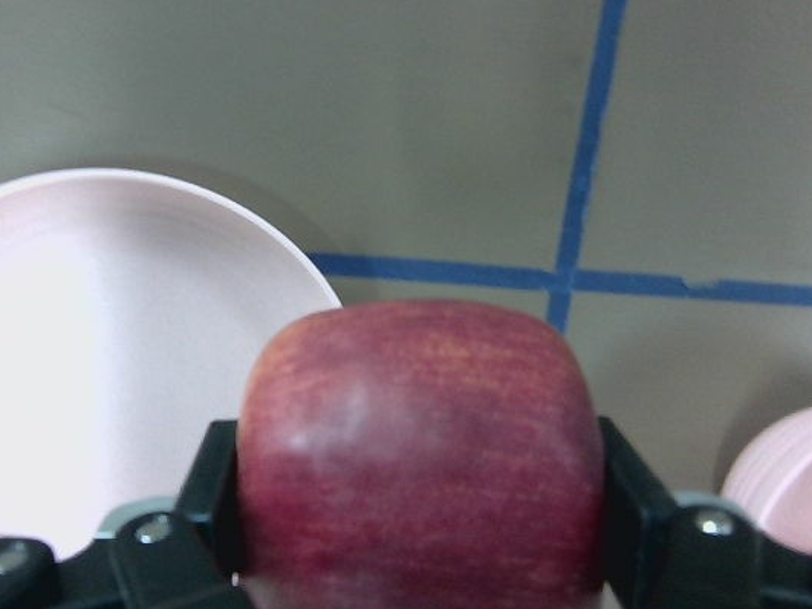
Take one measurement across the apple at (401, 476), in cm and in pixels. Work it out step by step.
Actual size ≈ 6.8 cm
Edges: (239, 476), (603, 476)
Size in pixels = 603 - 239 = 364 px
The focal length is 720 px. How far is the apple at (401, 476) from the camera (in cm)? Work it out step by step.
Depth = focal length * actual size / size in pixels = 720 * 6.8 / 364 = 13.5 cm
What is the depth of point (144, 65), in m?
0.276
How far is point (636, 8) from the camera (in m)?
0.289
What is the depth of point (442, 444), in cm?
12.7
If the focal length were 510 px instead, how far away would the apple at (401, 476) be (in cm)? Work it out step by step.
Depth = focal length * actual size / size in pixels = 510 * 6.8 / 364 = 9.5 cm
